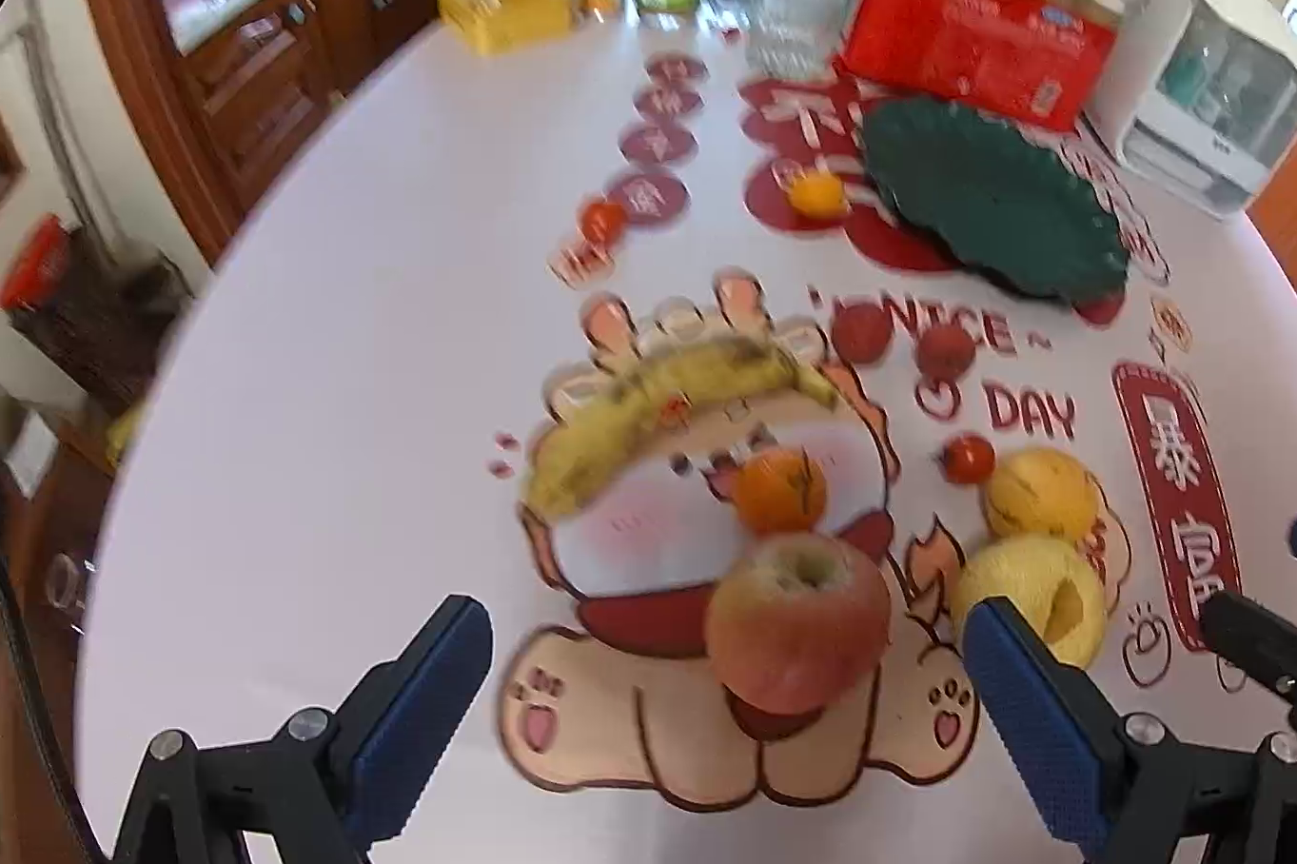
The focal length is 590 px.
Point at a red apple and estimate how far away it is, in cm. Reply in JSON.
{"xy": [795, 625], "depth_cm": 18.6}
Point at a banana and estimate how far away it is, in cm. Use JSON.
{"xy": [583, 453], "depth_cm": 23.1}
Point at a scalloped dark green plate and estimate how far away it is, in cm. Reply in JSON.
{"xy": [959, 174], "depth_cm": 40.5}
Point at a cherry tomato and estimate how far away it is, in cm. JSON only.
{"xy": [970, 453], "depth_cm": 26.4}
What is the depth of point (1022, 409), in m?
0.31
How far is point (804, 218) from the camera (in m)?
0.36
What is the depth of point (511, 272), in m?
0.31
